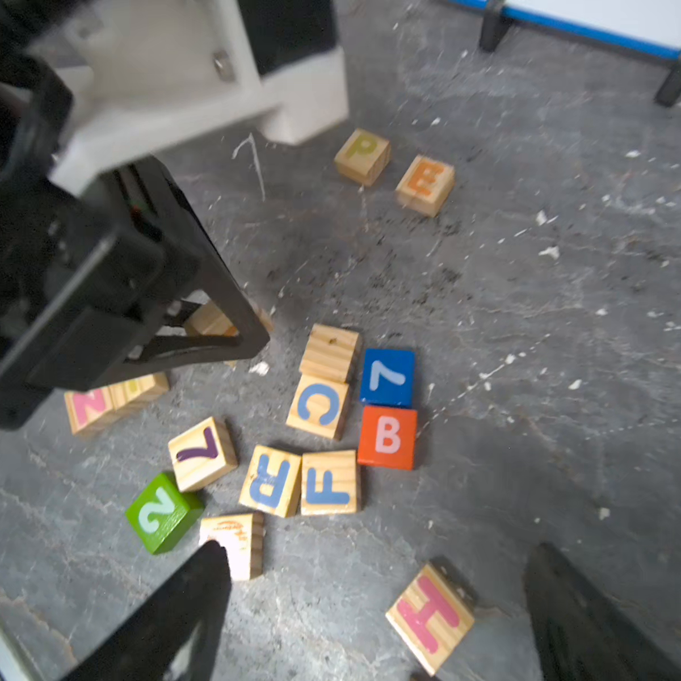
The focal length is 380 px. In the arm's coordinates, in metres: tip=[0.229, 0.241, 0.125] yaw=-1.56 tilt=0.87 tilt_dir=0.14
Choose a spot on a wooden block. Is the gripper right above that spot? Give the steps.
Wooden block: pixel (430, 618)
Going straight down, the gripper lands at: (417, 534)
Offset right in the picture ≈ 0.007 m
Offset up in the picture ≈ -0.032 m
Picture right, in the arm's axes = (cos(yaw), sin(yaw)) = (cos(-1.56), sin(-1.56)) = (0.011, -1.000)
Picture up, in the arm's axes = (-sin(yaw), cos(yaw)) = (1.000, 0.011)
Move = offset right × picture right + offset up × picture up = 0.007 × (0.011, -1.000) + (-0.032) × (1.000, 0.011) = (-0.032, -0.007) m
Target = tip + move = (0.229, 0.241) + (-0.032, -0.007) = (0.197, 0.234) m
Length of the move = √((-0.032)² + (-0.007)²) = 0.033 m
Lined up (within 0.02 m)? 0.033 ≥ 0.02, so no
